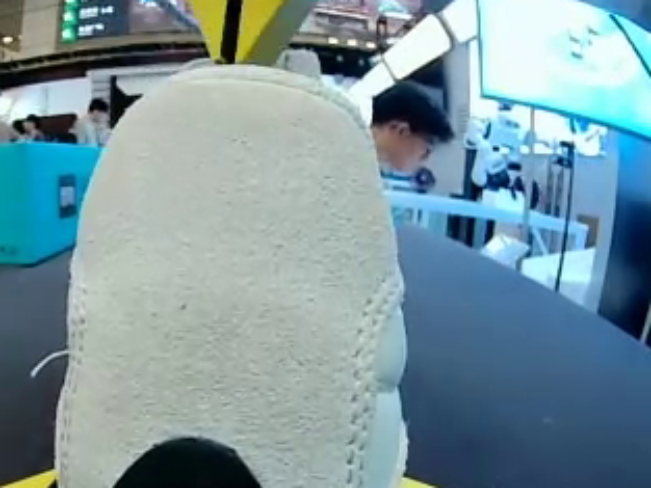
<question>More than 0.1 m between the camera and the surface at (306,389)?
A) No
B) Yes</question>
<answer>A</answer>
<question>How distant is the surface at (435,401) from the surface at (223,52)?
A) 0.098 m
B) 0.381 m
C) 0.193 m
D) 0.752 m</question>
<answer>C</answer>
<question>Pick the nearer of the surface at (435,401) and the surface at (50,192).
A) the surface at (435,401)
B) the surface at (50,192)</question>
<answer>A</answer>
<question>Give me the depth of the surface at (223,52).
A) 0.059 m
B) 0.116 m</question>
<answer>B</answer>
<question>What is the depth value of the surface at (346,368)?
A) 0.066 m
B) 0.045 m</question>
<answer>A</answer>
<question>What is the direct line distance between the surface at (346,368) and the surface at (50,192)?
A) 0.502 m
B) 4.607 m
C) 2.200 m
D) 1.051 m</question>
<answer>A</answer>
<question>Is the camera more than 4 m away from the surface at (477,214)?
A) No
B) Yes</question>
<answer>A</answer>
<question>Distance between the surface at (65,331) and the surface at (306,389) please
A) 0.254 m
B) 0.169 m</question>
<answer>A</answer>
